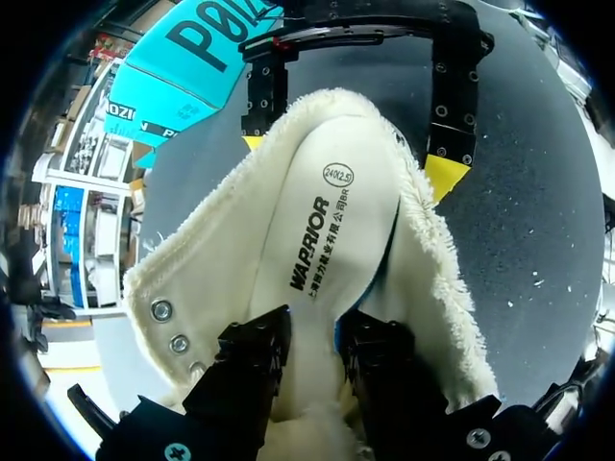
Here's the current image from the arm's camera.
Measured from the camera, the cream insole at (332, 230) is 93 mm away.
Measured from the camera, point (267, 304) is 108 mm away.
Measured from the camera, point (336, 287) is 98 mm away.
